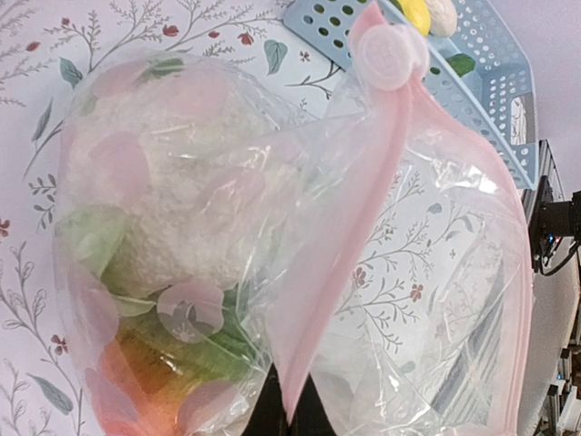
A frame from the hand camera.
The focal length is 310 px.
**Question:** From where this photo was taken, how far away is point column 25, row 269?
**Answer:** The depth is 12.9 centimetres.

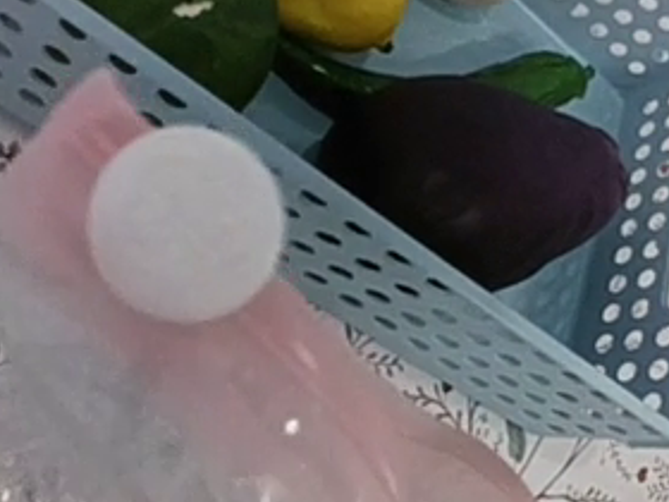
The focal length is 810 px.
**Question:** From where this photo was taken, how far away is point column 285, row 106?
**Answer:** The depth is 28.5 centimetres.

